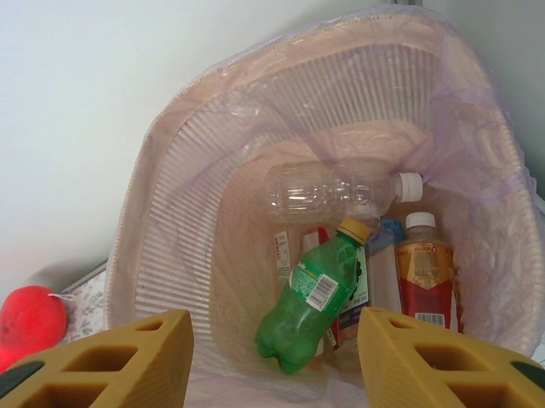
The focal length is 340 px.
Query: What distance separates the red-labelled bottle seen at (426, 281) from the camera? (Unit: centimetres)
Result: About 32.0 cm.
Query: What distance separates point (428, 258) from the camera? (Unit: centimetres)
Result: About 32.9 cm.
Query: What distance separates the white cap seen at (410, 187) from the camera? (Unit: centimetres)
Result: About 34.4 cm.
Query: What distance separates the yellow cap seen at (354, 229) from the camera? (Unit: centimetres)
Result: About 33.3 cm.
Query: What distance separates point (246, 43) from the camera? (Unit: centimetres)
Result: About 47.5 cm.
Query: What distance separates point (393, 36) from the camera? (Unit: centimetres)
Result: About 22.9 cm.
